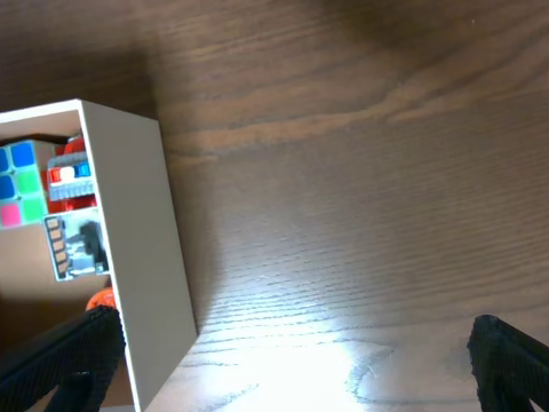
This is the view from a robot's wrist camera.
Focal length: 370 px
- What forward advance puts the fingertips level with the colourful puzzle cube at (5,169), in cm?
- 16.7 cm
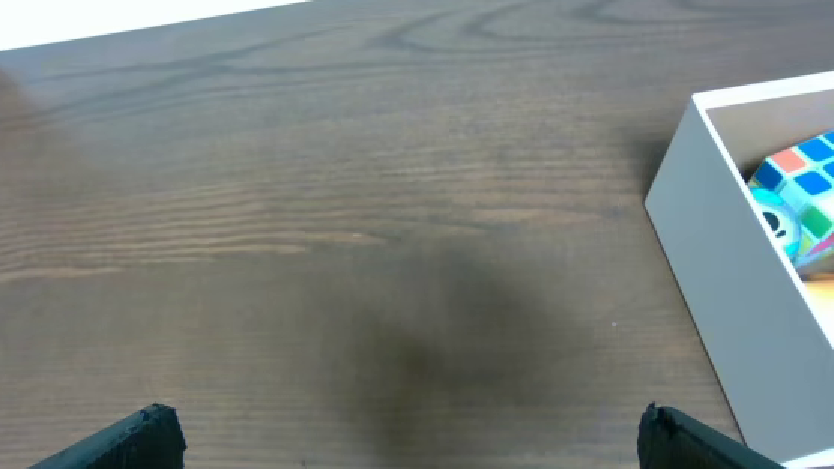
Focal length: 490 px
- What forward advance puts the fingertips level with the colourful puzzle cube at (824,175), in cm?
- 20.4 cm
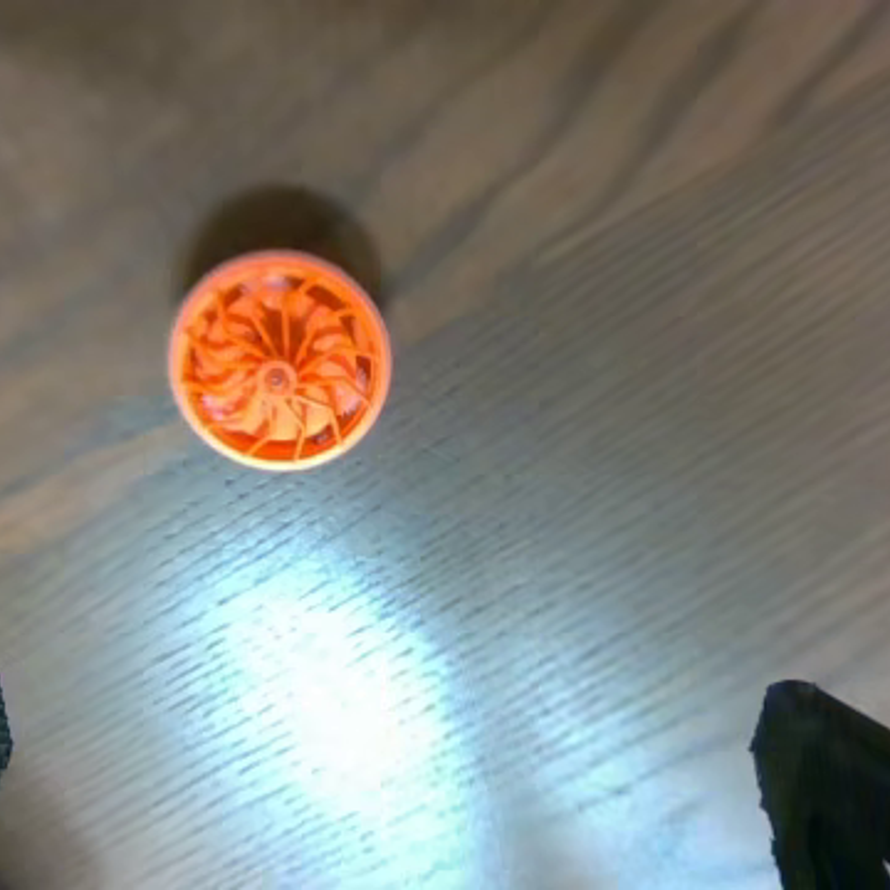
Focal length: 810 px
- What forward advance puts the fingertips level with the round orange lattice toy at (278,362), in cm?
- 10.4 cm
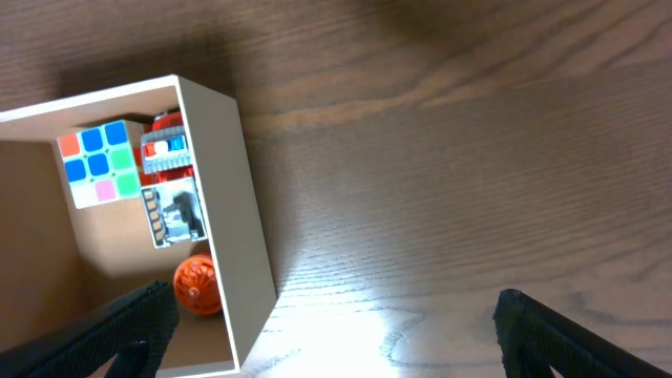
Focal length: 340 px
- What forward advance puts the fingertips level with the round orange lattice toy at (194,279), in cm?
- 15.1 cm
